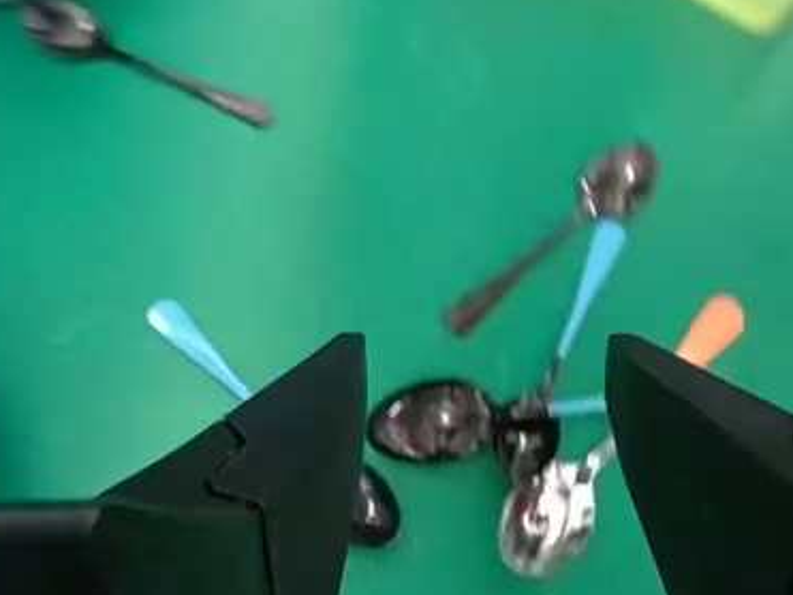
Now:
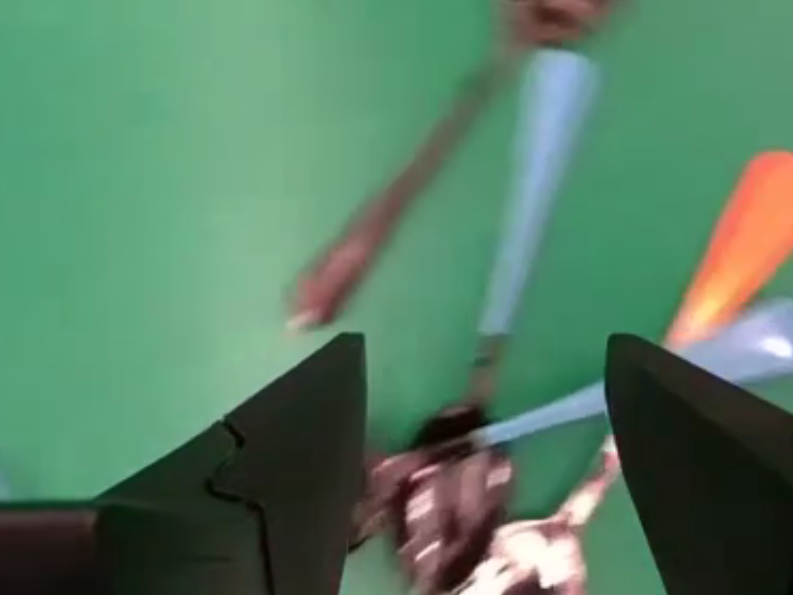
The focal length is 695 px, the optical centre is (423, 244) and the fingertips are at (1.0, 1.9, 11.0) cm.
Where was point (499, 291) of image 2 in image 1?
[567, 334]
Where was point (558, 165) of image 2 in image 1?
[604, 276]
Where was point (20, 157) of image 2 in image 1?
[295, 209]
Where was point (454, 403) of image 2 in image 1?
[531, 390]
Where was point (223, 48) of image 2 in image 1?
[423, 178]
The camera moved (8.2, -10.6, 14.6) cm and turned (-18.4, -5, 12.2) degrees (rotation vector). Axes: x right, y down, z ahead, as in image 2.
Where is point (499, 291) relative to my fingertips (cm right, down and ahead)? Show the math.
Same point in image 1: (567, 334)
Lens distortion: small
With the camera's turn undone = (567, 334) rotated by (18.4, 5, -12.2) degrees = (627, 69)
Parallax in y = 69 - 291 = -222 px
Pixels from centre = 69 - 244 = -175 px
Depth = (focal length × move down - pixels from centre × move ahead) / parallax = (695 × (-10.6) - (-175) × 14.6) / (-222) = (-7367 - (-2555)) / (-222) = -4812 / (-222) = 21.7 cm
Right of the camera = (x - centre x) × depth / focal length = (499 - 423) × 21.7 / 695 = 2.4 cm
Down from the camera = (y - centre y) × depth / focal length = (291 - 244) × 21.7 / 695 = 1.5 cm
From the fingertips = (right, down, depth) - fingertips = (2.4, 1.5, 21.7) - (1.0, 1.9, 11.0) = (1.4, -0.4, 10.7) cm
If I closed now, would that point be between the fingertips? no
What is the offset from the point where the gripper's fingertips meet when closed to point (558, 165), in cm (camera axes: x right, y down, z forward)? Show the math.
Same point in image 1: (604, 276)
Lens distortion: small
With the camera's turn undone = (604, 276) rotated by (18.4, 5, -12.2) degrees = (659, -3)
Parallax in y = -3 - 165 = -168 px
Pixels from centre = -3 - 244 = -247 px
Depth = (focal length × move down - pixels from centre × move ahead) / parallax = (695 × (-10.6) - (-247) × 14.6) / (-168) = (-7367 - (-3606.2)) / (-168) = -3760.8 / (-168) = 22.4 cm
Right of the camera = (x - centre x) × depth / focal length = (558 - 423) × 22.4 / 695 = 4.4 cm
Down from the camera = (y - centre y) × depth / focal length = (165 - 244) × 22.4 / 695 = -2.5 cm
From the fingertips = (right, down, depth) - fingertips = (4.4, -2.5, 22.4) - (1.0, 1.9, 11.0) = (3.4, -4.4, 11.4) cm
If I closed now, would that point be between the fingertips? no
